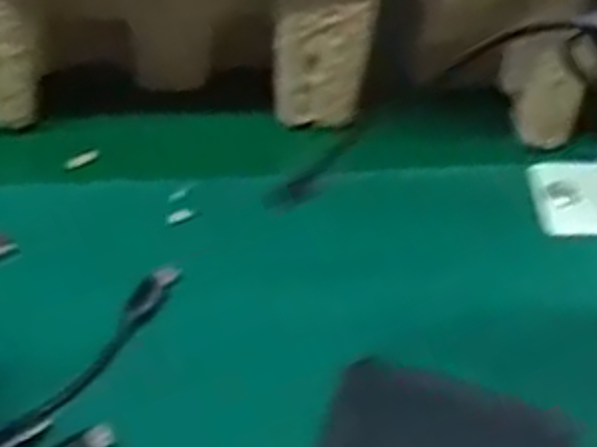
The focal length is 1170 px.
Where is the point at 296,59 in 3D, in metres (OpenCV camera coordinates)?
(-0.001, -0.068, 0.487)

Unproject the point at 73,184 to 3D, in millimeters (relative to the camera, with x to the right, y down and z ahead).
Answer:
(-92, -16, 477)

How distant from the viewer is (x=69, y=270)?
447 millimetres

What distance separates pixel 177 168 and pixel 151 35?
5.8cm

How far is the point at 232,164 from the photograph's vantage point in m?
0.488

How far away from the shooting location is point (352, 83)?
49.0 cm

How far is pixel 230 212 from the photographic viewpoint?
18.69 inches

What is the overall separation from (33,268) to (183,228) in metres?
0.061

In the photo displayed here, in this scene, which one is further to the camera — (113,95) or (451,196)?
(113,95)

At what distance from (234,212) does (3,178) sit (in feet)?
0.318

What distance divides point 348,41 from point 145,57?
0.091 m

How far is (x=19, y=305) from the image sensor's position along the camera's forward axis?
43.2cm

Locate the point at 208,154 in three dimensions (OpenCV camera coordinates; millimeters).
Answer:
(-38, -29, 493)

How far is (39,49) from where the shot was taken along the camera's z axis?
476mm

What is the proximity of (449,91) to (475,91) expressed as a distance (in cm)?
1.2

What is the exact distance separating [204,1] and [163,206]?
85 mm

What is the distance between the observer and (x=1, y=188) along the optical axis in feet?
1.568

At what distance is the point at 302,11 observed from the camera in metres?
0.464

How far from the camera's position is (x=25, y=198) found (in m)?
0.471

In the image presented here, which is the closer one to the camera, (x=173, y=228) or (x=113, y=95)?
(x=173, y=228)
